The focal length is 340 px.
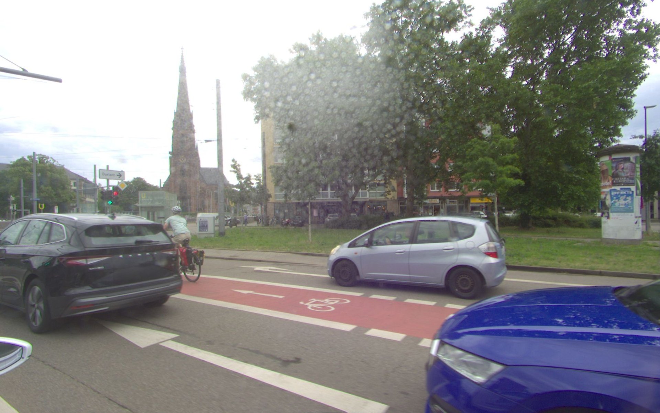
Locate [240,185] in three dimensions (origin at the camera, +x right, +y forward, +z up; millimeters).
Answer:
(-7325, 27558, 2133)

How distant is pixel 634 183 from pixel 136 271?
1850 cm

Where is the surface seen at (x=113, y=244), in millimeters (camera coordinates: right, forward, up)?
(-2918, 4547, -413)

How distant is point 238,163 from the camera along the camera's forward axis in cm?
2819

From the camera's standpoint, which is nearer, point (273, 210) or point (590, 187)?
point (590, 187)

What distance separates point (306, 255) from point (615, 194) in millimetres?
13637

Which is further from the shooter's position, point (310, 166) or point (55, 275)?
point (310, 166)

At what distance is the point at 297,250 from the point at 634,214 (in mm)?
14455

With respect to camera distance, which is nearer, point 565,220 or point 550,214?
point 550,214

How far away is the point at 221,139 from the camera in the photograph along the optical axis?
2268cm

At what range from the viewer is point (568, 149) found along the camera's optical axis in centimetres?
2383

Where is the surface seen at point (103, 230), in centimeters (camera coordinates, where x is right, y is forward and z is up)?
(-363, 540, -28)

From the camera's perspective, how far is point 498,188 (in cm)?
1316

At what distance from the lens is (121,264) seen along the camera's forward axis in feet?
14.9

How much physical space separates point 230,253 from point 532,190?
869 inches

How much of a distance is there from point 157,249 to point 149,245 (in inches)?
5.5

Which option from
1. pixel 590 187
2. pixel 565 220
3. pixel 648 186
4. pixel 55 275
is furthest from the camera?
pixel 565 220

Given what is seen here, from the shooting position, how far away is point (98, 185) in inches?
1853

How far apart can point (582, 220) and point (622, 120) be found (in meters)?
10.2

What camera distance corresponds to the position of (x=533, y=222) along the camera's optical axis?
95.1 ft

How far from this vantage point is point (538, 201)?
23995mm

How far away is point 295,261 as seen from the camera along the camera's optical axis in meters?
11.6

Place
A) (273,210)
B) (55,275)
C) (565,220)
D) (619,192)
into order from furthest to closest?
(273,210) → (565,220) → (619,192) → (55,275)
